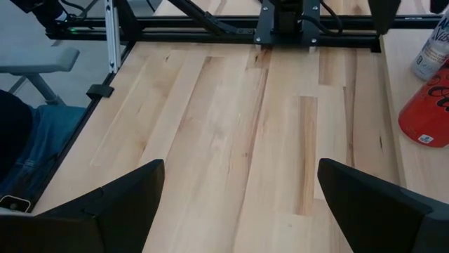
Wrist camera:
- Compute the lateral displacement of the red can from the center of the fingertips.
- 8.6 inches to the right, more or less.
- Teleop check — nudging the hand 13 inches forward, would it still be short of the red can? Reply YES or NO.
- NO.
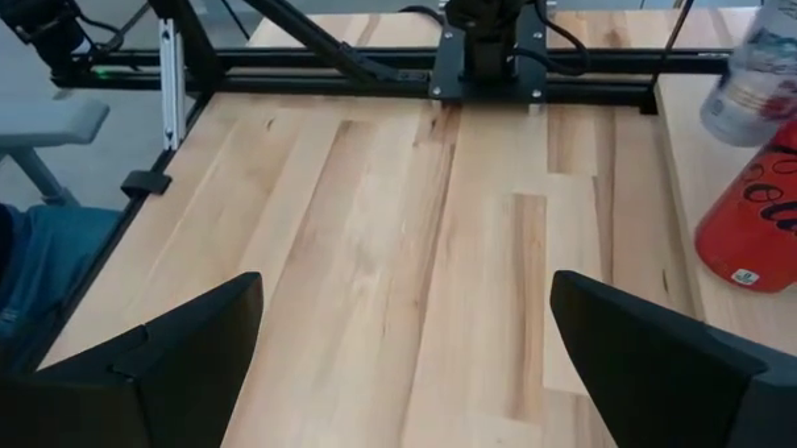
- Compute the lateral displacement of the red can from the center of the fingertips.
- 8.7 inches to the right, more or less.
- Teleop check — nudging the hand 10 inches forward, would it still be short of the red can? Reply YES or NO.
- NO.
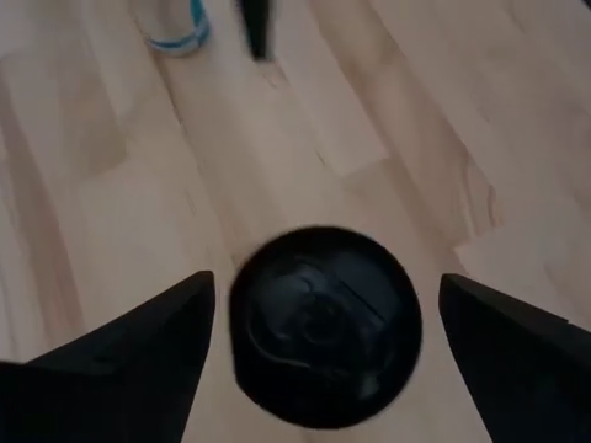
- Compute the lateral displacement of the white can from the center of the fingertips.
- 4.6 inches to the left, more or less.
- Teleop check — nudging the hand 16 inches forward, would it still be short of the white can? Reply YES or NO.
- NO.
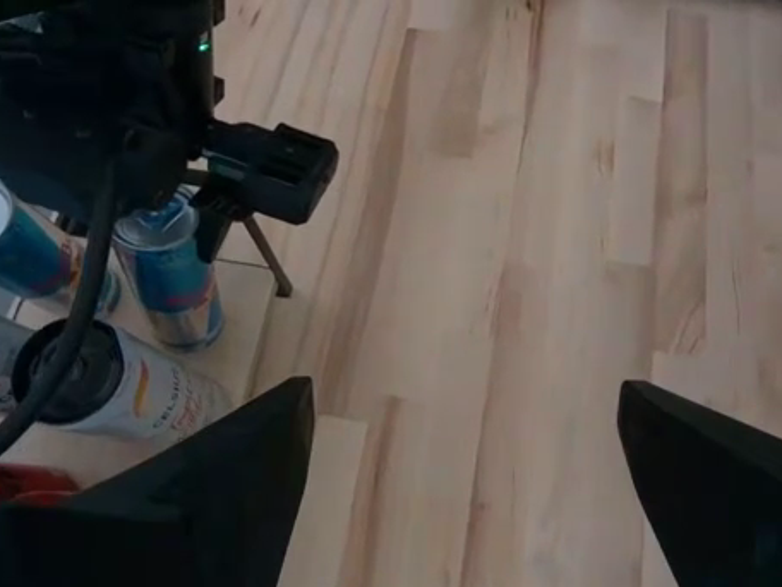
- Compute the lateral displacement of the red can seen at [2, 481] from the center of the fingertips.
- 10.4 inches to the left, more or less.
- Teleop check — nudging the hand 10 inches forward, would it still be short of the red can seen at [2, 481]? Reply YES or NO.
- NO.
